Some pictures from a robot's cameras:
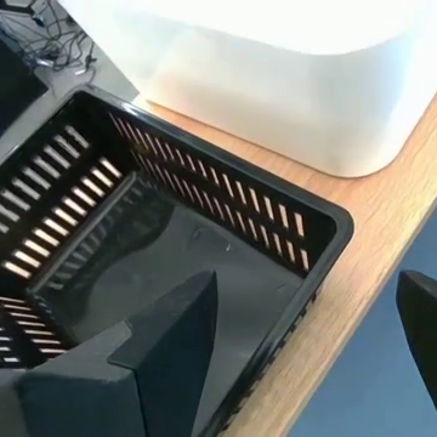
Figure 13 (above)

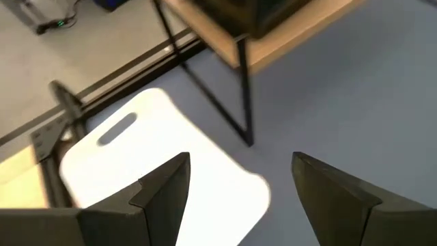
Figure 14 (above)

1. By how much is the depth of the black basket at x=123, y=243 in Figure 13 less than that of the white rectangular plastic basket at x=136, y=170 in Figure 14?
4 cm.
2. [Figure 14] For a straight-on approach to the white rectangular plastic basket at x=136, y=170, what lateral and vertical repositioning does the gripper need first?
Left by 10 cm and down by 7 cm.
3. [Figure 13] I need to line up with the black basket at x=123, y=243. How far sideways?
Left by 9 cm.
